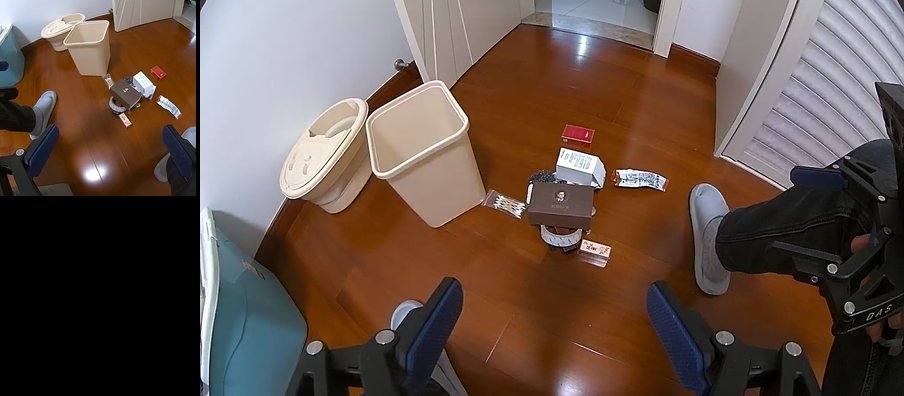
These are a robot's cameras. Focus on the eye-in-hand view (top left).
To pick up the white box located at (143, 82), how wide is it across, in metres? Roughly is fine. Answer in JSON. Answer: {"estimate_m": 0.07}
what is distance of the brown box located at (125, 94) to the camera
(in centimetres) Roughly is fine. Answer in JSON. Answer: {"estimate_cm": 56}
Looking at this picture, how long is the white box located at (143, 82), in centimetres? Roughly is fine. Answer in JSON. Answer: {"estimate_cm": 12}
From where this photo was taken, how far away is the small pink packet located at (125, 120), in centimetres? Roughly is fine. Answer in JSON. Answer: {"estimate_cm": 55}
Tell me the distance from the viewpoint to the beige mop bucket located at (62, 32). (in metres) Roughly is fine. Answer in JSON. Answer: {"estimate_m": 0.76}
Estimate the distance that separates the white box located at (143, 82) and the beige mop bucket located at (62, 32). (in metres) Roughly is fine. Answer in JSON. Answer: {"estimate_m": 0.65}
